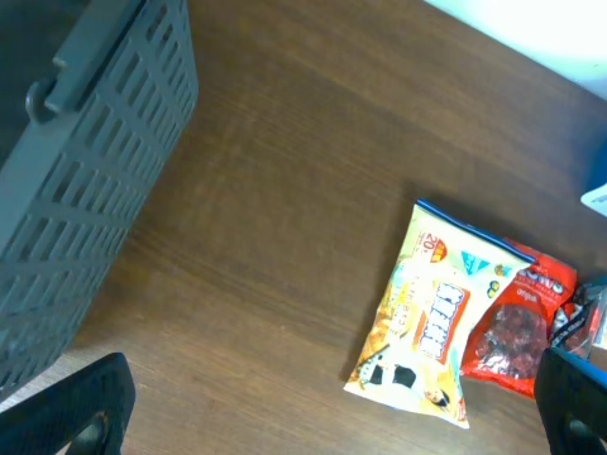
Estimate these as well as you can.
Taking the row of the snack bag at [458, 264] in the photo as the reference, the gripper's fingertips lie below it.
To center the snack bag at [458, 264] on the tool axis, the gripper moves 126 millimetres to the right and 153 millimetres down.
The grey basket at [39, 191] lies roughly 203 millimetres from the fingertips.
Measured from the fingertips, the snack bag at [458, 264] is 361 millimetres away.
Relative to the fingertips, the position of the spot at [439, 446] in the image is lower.
